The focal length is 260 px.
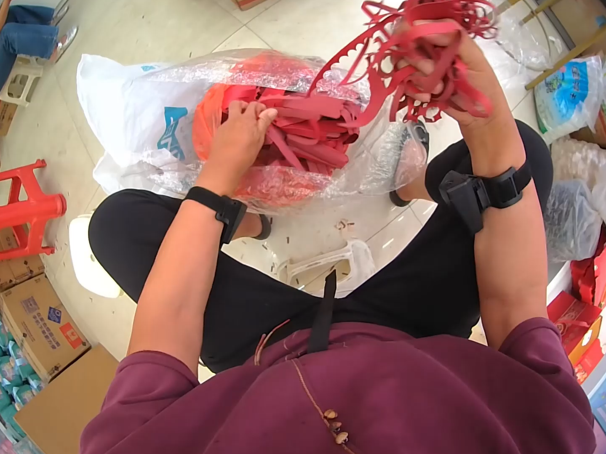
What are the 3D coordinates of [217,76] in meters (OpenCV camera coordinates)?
(-0.118, -0.216, 0.310)

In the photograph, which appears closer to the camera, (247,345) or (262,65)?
(262,65)

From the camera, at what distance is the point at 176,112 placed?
529 mm

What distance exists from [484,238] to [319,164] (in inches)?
12.86

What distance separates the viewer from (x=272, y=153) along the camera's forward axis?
1.485 feet

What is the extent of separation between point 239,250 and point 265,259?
0.277 feet

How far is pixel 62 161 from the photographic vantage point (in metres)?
0.770

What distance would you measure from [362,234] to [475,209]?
0.532m

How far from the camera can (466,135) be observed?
219 mm

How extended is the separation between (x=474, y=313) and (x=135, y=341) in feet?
1.402

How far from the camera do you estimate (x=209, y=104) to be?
44.9 centimetres

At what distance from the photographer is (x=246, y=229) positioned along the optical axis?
0.673 m

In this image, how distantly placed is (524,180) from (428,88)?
0.450ft

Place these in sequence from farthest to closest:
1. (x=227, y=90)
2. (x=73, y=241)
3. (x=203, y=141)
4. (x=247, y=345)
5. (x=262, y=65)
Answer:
(x=73, y=241) → (x=203, y=141) → (x=227, y=90) → (x=247, y=345) → (x=262, y=65)

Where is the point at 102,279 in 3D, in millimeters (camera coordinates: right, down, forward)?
(-555, 150, 552)

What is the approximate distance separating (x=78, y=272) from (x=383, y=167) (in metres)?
0.852

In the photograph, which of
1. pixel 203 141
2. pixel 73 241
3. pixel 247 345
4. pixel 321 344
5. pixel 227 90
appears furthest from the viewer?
pixel 73 241

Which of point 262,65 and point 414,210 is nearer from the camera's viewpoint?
point 262,65

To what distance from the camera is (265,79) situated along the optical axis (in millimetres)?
315

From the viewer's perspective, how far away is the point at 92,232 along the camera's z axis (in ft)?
1.014

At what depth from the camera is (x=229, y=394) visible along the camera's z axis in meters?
0.188

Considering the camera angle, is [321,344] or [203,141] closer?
[321,344]

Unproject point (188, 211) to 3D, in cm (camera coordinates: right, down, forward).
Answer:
(-15.0, -2.0, 31.6)
